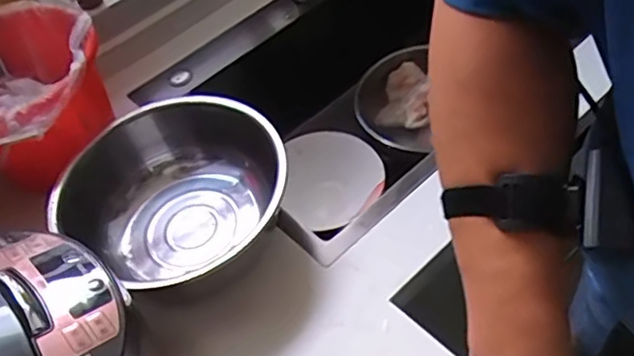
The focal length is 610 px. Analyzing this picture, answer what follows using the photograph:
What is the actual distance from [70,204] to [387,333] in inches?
15.34

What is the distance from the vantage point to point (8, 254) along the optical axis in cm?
51.4

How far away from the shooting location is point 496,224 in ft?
1.26

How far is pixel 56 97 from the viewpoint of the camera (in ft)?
2.29

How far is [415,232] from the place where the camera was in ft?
2.33

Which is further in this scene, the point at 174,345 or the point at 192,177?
the point at 192,177

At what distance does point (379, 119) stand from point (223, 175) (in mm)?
397

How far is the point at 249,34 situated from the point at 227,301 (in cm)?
53.2

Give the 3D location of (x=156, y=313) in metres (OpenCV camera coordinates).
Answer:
(-0.169, 0.142, 0.639)

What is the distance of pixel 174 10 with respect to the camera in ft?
3.37

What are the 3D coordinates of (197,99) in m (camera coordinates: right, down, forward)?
(-0.152, -0.100, 0.770)

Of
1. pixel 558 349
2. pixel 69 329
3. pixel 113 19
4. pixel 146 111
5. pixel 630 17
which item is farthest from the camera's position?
pixel 113 19

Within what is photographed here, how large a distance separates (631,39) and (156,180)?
606 mm

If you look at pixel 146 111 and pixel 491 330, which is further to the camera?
pixel 146 111

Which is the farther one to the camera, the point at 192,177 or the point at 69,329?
the point at 192,177

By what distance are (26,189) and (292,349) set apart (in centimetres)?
41.6

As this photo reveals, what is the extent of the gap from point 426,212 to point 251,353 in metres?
0.26

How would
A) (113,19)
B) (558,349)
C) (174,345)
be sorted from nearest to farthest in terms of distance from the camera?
(558,349) → (174,345) → (113,19)

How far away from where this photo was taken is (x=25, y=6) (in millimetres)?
822

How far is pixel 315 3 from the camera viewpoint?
1.03 metres

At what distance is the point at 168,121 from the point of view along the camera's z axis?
2.561ft

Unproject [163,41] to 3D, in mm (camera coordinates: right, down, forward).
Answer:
(-265, -236, 1048)

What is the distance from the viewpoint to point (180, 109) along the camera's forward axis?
0.77 m
